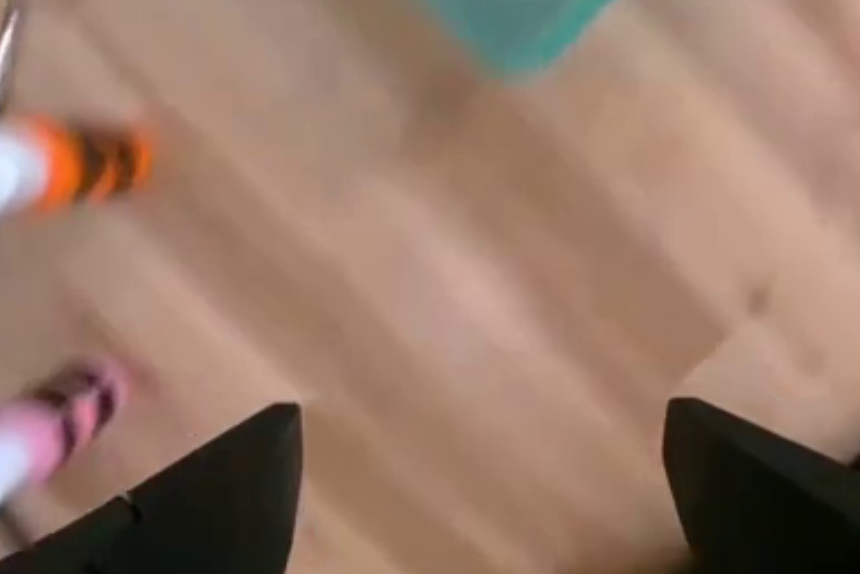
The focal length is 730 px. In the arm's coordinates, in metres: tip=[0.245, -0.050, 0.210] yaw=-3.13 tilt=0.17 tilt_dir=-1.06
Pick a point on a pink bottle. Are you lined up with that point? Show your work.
Pink bottle: at (3, 457)
Spot straight below the gripper: (491, 236)
Error right in the picture ≈ -0.171 m
Error up in the picture ≈ -0.068 m
Picture right, in the arm's axes = (cos(yaw), sin(yaw)) = (cos(-3.13), sin(-3.13)) = (-1.000, -0.012)
Picture up, in the arm's axes = (-sin(yaw), cos(yaw)) = (0.012, -1.000)
Move = error right × picture right + error up × picture up = -0.171 × (-1.000, -0.012) + (-0.068) × (0.012, -1.000) = (0.170, 0.070) m
Goal = tip + move = (0.245, -0.050) + (0.170, 0.070) = (0.415, 0.020) m
Length of the move = √(0.170² + 0.070²) = 0.184 m
Lined up (within 0.02 m)? 0.184 ≥ 0.02, so no
